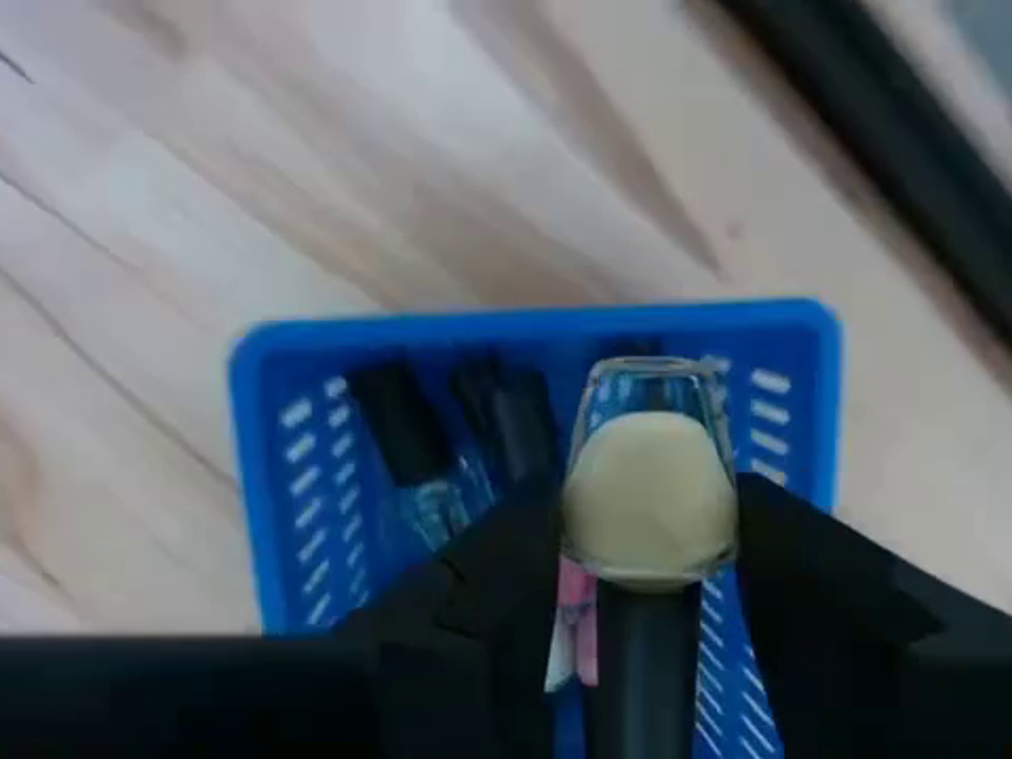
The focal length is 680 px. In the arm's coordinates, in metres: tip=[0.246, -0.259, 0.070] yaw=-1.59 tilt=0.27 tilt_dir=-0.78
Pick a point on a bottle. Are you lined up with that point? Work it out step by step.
Bottle: pixel (644, 496)
Where the gripper would land: (646, 497)
Gap right in the image ~ -0.005 m
Gap up in the image ~ 0.005 m
Image right, in the arm's axes = (cos(yaw), sin(yaw)) = (cos(-1.59), sin(-1.59)) = (-0.019, -1.000)
Image up, in the arm's axes = (-sin(yaw), cos(yaw)) = (1.000, -0.019)
Move = gap right * image right + gap up * image up = -0.005 * (-0.019, -1.000) + 0.005 * (1.000, -0.019) = (0.005, 0.005) m
New position = tip + move = (0.246, -0.259) + (0.005, 0.005) = (0.251, -0.254) m
Distance to move = sqrt(0.005**2 + 0.005**2) = 0.007 m
Lined up (within 0.02 m)? 0.007 < 0.02, so yes
